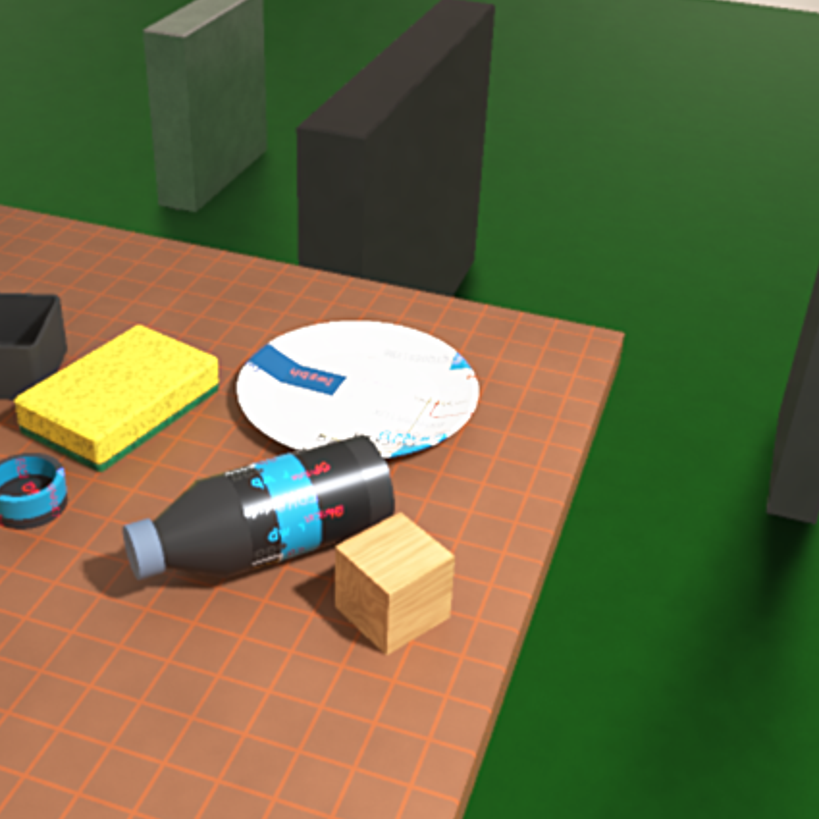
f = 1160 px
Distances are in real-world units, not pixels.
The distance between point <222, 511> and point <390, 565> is 93 millimetres.
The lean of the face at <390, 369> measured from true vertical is 90°.
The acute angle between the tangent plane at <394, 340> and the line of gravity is 64°.
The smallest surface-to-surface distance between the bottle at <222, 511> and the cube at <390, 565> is 20 millimetres.
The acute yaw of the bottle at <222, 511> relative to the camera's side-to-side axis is 28°.
